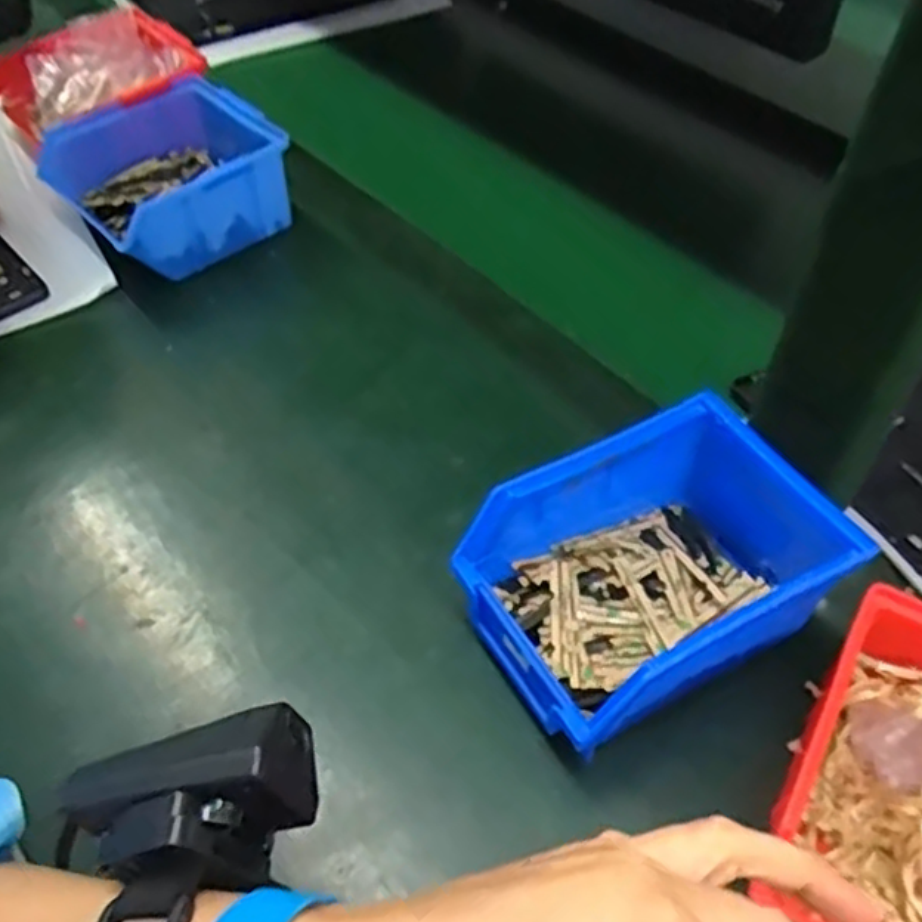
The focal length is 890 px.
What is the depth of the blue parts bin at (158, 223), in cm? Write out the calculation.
Edges: (84, 217), (288, 136)
True span ≈ 15.1 cm
Span in the image = sqrt((288 - 84)^2 + (217 - 136)^2) = 219 px
Depth = focal length * true span / span in the image = 890 * 15.1 / 219 = 61.4 cm
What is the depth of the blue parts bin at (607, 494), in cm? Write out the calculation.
Edges: (490, 656), (796, 472)
True span ≈ 16.0 cm
Span in the image = sqrt((796 - 490)^2 + (656 - 472)^2) = 357 px
Depth = focal length * true span / span in the image = 890 * 16.0 / 357 = 39.9 cm
